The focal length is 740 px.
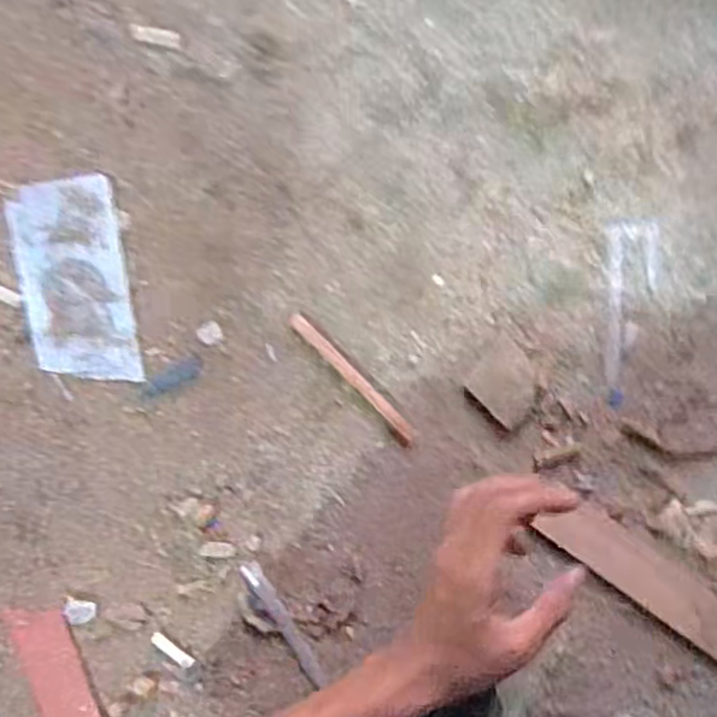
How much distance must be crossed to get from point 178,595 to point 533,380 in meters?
0.306

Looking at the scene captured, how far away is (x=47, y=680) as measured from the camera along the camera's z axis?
1.812 feet

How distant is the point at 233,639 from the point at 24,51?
17.05 inches

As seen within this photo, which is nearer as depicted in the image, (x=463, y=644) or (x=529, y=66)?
(x=463, y=644)

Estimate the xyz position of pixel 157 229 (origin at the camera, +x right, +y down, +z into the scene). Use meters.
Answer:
(-0.137, -0.082, 0.575)

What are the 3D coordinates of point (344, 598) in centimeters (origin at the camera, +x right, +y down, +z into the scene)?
(-1.0, 17.8, 52.7)

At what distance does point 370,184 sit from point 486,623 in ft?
1.048

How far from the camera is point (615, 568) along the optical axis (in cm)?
50.6

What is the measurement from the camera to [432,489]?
1.742ft

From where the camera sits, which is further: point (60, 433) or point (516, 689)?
point (60, 433)

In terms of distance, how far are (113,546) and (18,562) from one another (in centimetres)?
7.2

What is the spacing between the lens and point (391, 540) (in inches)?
20.85

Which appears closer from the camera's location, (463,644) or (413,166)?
(463,644)

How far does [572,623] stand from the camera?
1.667 feet

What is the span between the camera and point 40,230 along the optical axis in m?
0.584

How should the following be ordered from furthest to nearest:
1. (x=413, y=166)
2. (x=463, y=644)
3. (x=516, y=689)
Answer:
(x=413, y=166)
(x=516, y=689)
(x=463, y=644)

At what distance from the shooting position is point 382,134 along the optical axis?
1.859 ft

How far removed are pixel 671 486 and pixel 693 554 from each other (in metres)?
0.053

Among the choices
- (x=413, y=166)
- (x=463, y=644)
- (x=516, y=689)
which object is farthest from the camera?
(x=413, y=166)

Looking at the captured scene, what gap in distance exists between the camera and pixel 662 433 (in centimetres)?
51.4

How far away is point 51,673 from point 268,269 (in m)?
0.339

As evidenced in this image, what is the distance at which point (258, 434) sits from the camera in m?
0.555

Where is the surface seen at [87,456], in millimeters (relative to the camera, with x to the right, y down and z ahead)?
(-195, 78, 571)
